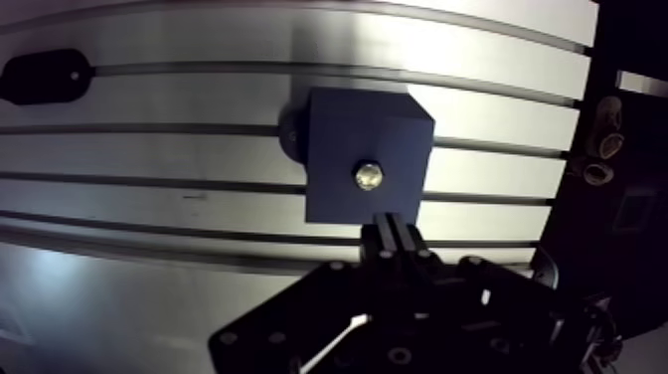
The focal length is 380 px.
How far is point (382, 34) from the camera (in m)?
0.257
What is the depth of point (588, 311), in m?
0.094
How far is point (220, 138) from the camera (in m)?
0.294
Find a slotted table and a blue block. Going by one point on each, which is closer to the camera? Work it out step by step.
Slotted table: at (199, 41), depth ~ 25.6 cm
Blue block: at (338, 149), depth ~ 22.4 cm
Compare the depths: 22.4 < 25.6
Closer: blue block
